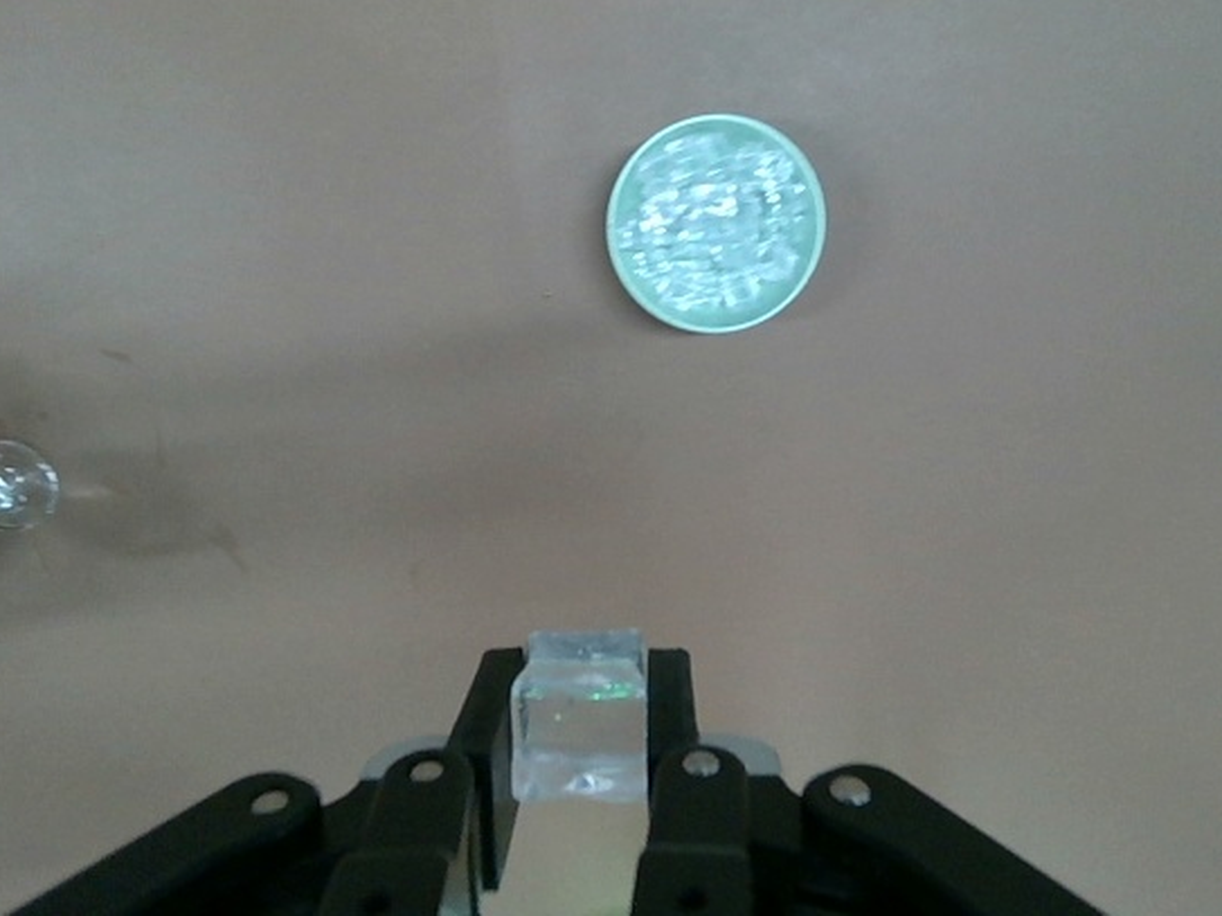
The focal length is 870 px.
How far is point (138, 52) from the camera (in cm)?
56.9
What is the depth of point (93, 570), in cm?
64.7
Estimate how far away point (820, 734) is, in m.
0.684
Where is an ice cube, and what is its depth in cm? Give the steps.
Pixel: (581, 710)
Opposite edges: (578, 633), (578, 797)
Apparent size = 797 - 633 = 164 px
True size ~ 2.8 cm
Depth = focal length * true size / apparent size = 870 * 2.8 / 164 = 14.9 cm
